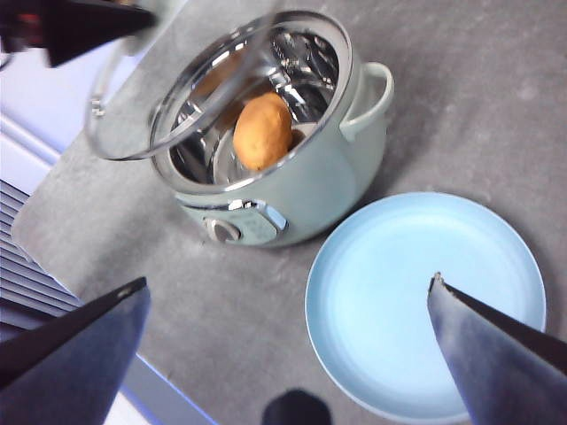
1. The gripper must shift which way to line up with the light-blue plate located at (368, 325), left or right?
Right.
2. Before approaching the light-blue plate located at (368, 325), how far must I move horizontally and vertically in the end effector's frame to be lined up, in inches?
2.9 inches to the right, then 6.4 inches down.
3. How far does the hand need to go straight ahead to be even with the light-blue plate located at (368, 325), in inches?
7.6 inches.
